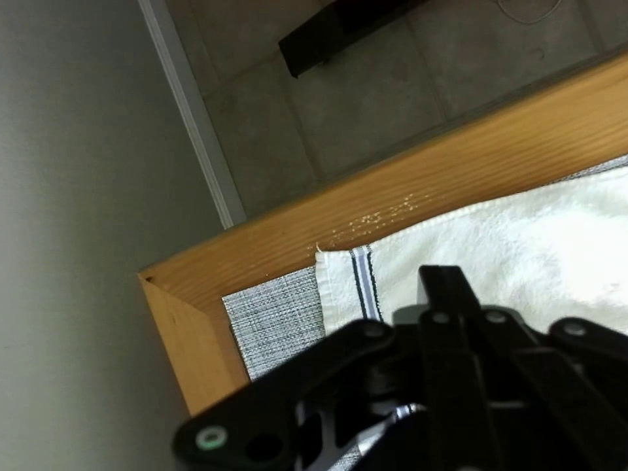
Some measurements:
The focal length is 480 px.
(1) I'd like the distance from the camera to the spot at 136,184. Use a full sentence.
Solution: Judging by eye, the spot at 136,184 is 898 mm from the camera.
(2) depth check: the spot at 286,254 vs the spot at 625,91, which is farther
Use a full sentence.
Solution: Of the spot at 286,254 and the spot at 625,91, the one farther from the camera is the spot at 286,254.
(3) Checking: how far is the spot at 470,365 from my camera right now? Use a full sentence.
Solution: The depth at the spot at 470,365 is 97 mm.
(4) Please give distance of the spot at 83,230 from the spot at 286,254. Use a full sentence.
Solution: The spot at 83,230 and the spot at 286,254 are 470 mm apart.
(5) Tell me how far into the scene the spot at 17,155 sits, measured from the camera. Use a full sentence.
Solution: Along the camera's viewing axis, the spot at 17,155 is 713 mm out.
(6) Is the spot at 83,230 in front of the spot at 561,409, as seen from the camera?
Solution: no
